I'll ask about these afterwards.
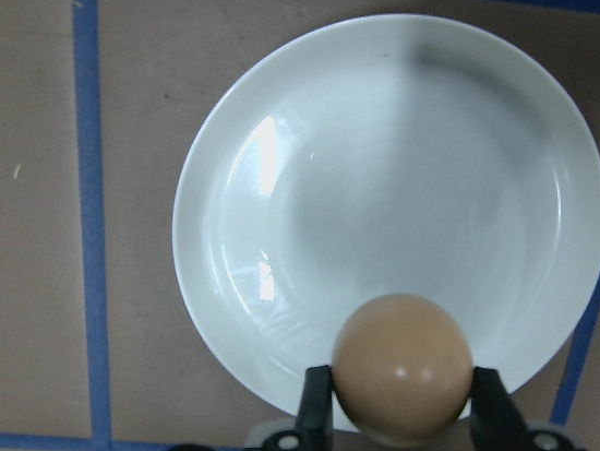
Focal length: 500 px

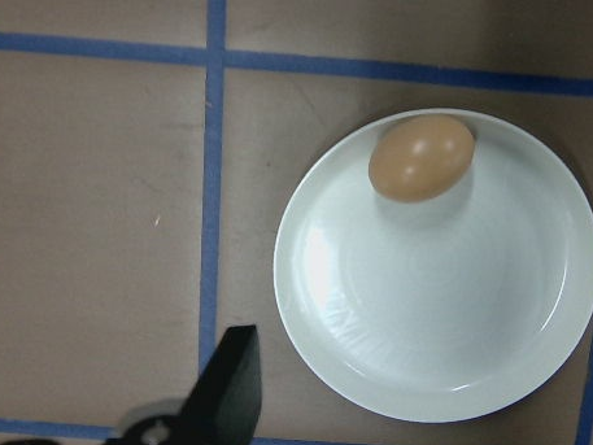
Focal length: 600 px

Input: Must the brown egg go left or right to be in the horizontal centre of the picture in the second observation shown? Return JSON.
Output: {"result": "left"}
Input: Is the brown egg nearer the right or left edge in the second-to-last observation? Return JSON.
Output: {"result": "right"}
